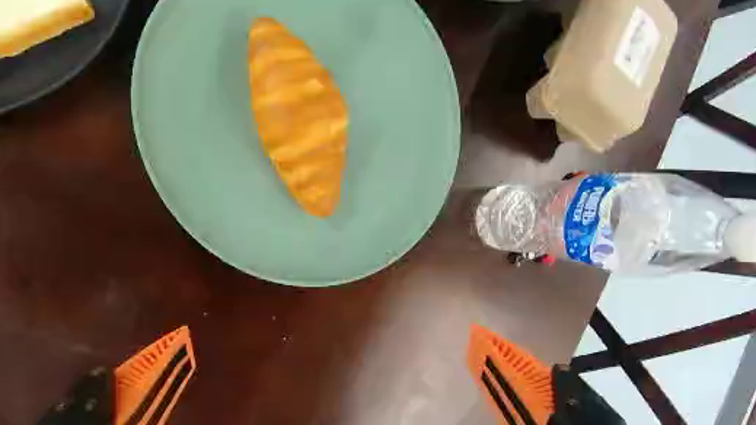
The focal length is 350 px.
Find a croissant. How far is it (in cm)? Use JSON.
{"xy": [299, 120], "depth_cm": 23.4}
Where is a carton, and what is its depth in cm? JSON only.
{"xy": [608, 54], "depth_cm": 28.5}
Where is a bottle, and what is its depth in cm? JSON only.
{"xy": [673, 221], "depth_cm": 19.7}
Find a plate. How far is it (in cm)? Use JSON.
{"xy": [182, 163], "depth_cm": 25.0}
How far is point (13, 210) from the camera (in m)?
0.230
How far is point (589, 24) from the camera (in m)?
0.296
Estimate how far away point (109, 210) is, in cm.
24.8
